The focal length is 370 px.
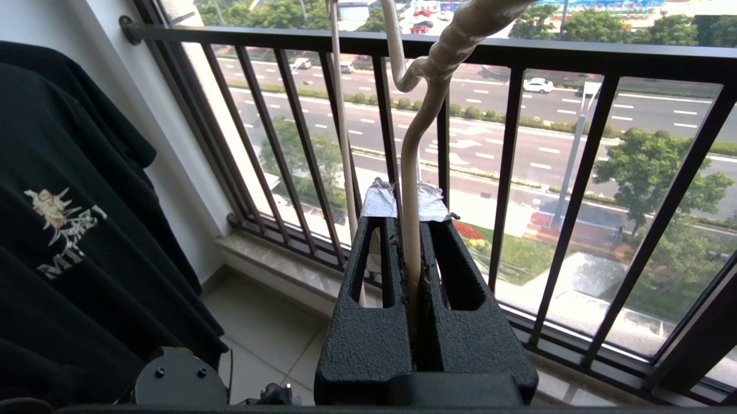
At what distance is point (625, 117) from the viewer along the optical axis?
576 mm

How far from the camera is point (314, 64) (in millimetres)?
872

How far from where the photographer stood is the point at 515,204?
0.794m

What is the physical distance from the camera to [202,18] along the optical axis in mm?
983

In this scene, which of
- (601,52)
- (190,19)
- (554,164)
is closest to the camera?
(601,52)

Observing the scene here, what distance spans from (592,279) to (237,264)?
133.6cm

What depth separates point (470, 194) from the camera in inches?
33.62

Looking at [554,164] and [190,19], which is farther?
[190,19]

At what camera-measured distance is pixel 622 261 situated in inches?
29.19

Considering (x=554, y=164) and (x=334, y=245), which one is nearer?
(x=554, y=164)

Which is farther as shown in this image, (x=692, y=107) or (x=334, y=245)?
(x=334, y=245)

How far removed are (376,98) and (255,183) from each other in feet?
2.336

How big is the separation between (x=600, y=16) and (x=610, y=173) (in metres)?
0.257

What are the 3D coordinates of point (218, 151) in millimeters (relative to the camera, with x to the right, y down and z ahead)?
(-563, -200, 1325)

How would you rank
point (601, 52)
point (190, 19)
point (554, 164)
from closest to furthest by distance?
point (601, 52) < point (554, 164) < point (190, 19)

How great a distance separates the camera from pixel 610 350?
0.889 meters

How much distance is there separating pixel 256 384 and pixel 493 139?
1234 millimetres

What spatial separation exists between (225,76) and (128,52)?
0.280 metres

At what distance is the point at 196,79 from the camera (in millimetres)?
1153

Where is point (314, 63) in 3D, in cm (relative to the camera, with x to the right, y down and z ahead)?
(-14.3, -33.8, 87.1)

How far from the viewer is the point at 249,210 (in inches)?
58.72

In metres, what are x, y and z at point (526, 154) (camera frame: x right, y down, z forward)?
(0.286, -0.101, 0.708)

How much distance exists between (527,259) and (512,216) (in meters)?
0.129
